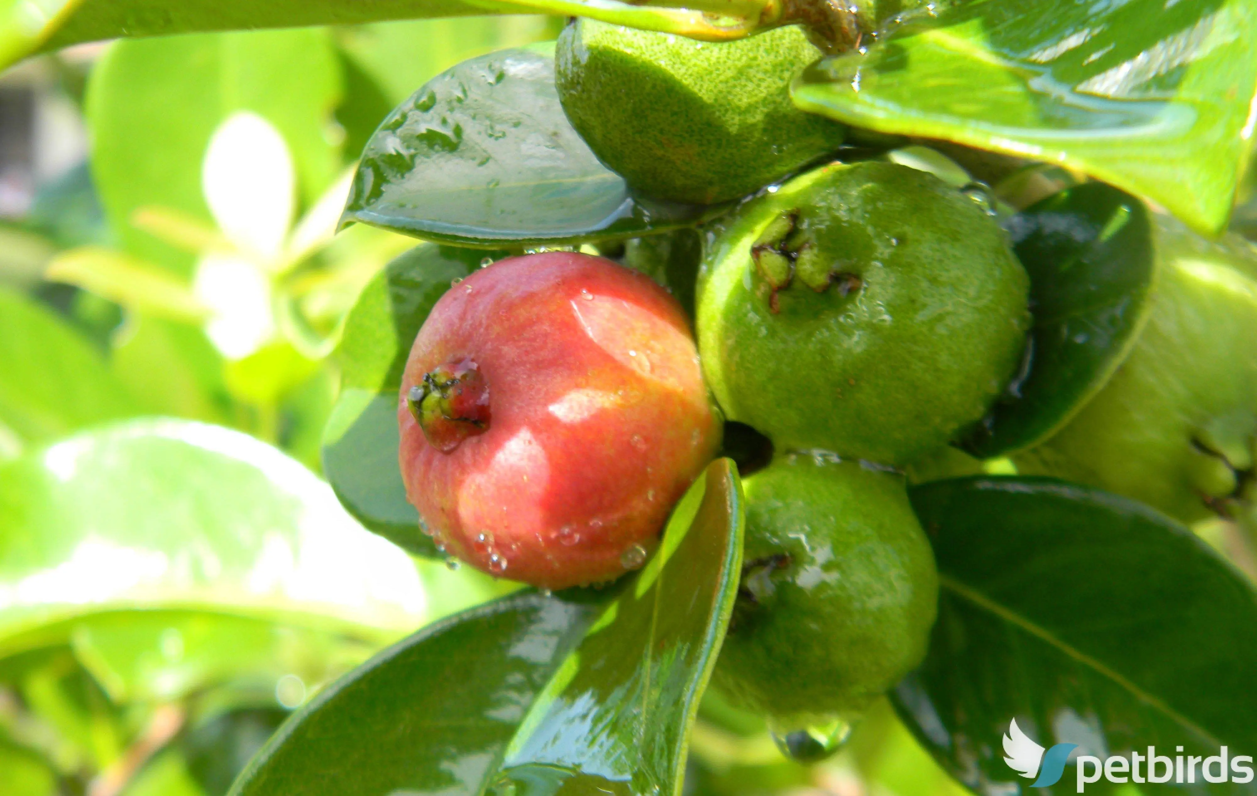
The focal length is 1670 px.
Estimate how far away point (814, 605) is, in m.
0.146
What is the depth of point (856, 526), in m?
0.147
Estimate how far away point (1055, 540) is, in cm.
16.0
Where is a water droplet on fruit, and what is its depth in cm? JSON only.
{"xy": [814, 741], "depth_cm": 16.1}
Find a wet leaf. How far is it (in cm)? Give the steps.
Location: (497, 165)
Opposite edges: (369, 142), (703, 210)
Span in the image = √((703 − 369)² + (210 − 142)²) = 341 px
True span ≈ 3.3 cm
Depth = focal length × true span ÷ span in the image = 1670 × 3.3 ÷ 341 = 16.2 cm
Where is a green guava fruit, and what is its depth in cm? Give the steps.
Location: (860, 312)
Opposite edges: (699, 319), (1026, 304)
Span in the image = √((1026 − 699)² + (319 − 304)²) = 327 px
True span ≈ 2.9 cm
Depth = focal length × true span ÷ span in the image = 1670 × 2.9 ÷ 327 = 14.8 cm
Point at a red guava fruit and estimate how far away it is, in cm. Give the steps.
Location: (553, 418)
Opposite edges: (516, 579), (589, 258)
Span in the image = √((589 − 516)² + (579 − 258)²) = 329 px
True span ≈ 2.9 cm
Depth = focal length × true span ÷ span in the image = 1670 × 2.9 ÷ 329 = 14.7 cm
